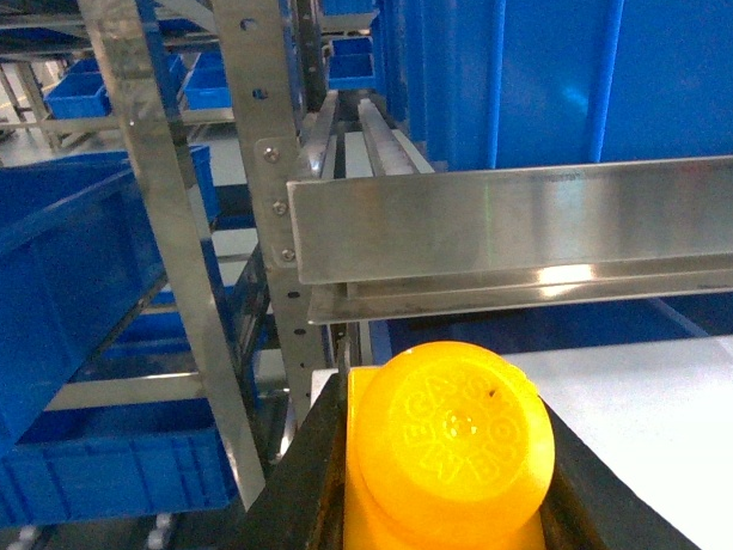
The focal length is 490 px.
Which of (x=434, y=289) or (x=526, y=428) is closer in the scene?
(x=526, y=428)

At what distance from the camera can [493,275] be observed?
36.0 centimetres

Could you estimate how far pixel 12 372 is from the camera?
0.421 metres

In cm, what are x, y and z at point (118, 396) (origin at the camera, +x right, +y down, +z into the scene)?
(-26.7, 13.1, 52.0)

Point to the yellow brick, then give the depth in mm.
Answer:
(449, 447), 65 mm

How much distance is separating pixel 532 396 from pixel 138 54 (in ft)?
1.276

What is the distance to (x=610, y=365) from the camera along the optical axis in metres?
0.404

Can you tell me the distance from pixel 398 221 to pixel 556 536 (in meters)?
0.248

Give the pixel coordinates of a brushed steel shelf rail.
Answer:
(523, 233)

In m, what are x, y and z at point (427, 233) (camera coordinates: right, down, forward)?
(0.040, -0.027, 0.315)

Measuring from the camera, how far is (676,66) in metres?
0.283

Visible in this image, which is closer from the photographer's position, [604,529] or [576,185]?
[604,529]

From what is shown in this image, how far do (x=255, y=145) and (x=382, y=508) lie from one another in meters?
0.388

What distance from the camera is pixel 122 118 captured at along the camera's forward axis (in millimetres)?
379

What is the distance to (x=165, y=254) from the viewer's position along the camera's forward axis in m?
0.435

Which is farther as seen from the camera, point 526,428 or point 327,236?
point 327,236

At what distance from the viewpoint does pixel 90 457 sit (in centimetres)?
75.1

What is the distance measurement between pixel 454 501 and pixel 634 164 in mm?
301

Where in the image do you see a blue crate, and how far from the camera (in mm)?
[59, 276], 490 mm

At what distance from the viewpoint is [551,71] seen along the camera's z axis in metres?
0.282
